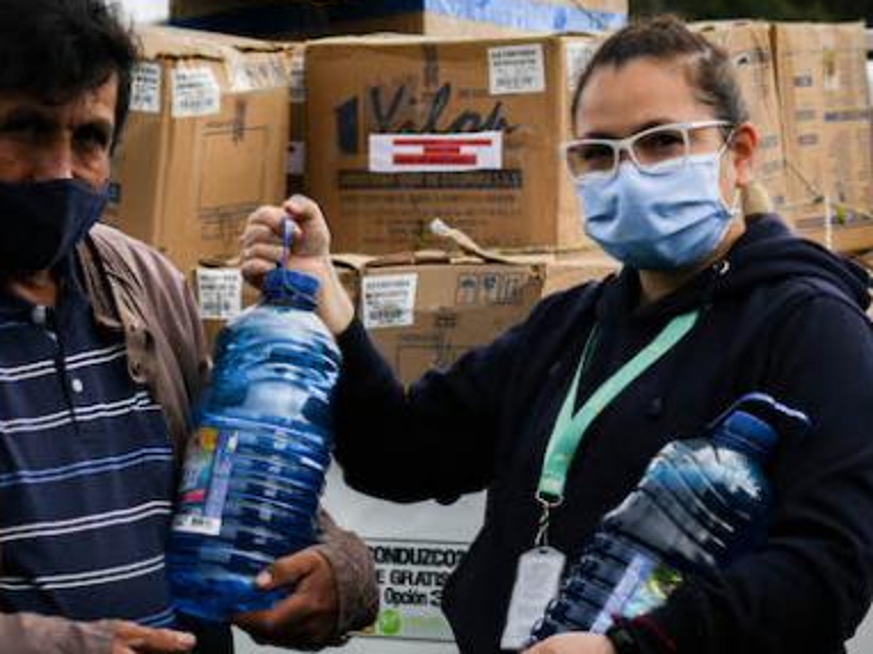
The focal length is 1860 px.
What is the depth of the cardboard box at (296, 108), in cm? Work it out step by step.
Edge pixels: (299, 44), (295, 191)
Real size ≈ 30.3 cm
Apparent size = √((299 - 295)² + (191 - 44)²) = 147 px
Depth = focal length × real size / apparent size = 1860 × 30.3 / 147 = 383.4 cm
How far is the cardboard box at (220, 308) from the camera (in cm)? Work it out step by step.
Edge pixels: (211, 262), (211, 354)
Real size ≈ 17.0 cm
Apparent size = 354 - 262 = 92 px
Depth = focal length × real size / apparent size = 1860 × 17.0 / 92 = 343.7 cm
